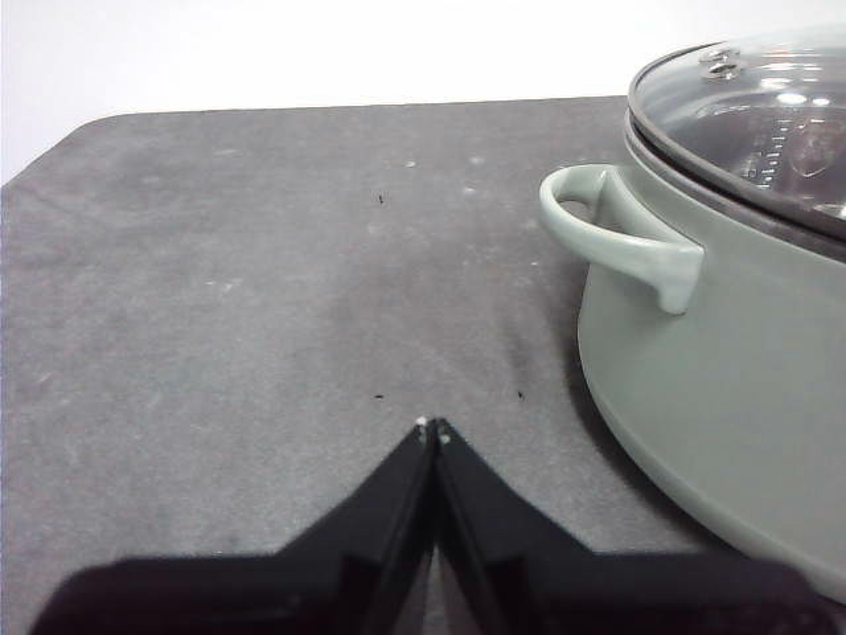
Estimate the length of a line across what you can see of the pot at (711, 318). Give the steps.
Real size ≈ 19.6 cm
Edges: (693, 49), (693, 515)
Apparent size = 515 - 49 = 466 px
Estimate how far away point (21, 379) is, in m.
0.32
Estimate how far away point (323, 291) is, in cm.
39.2
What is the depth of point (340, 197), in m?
0.51
